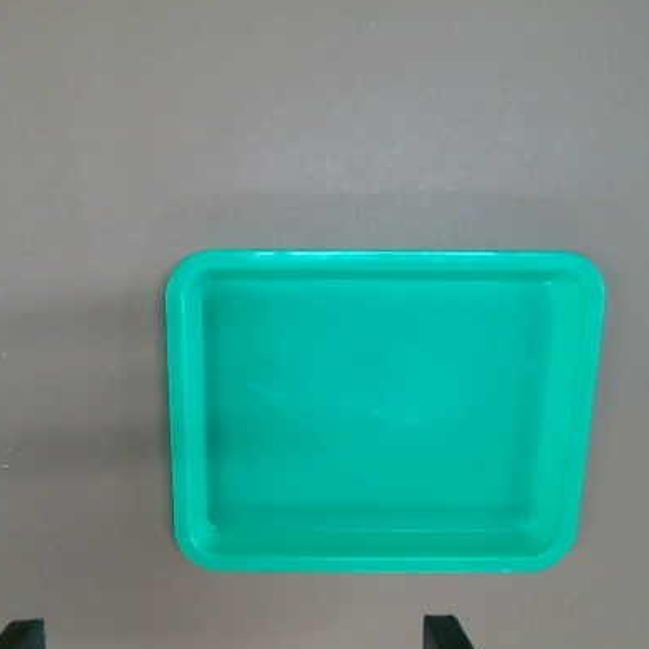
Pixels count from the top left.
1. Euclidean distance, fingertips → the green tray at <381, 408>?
38.0 cm.
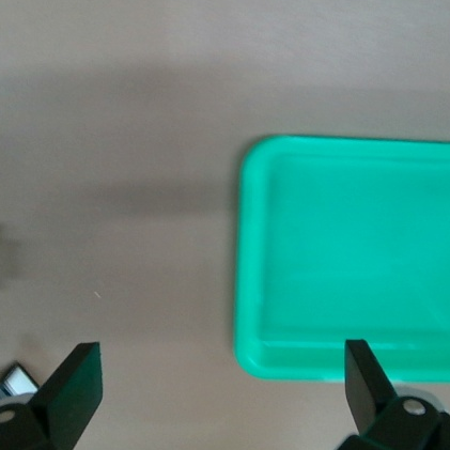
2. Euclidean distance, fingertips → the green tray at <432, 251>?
33.2 cm.
